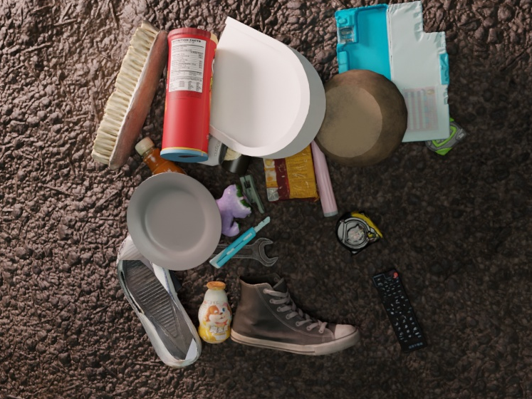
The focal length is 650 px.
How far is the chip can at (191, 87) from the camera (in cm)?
111.3
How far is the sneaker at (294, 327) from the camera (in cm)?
116.8
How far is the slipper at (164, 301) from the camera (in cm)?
122.5
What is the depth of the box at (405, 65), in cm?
107.3
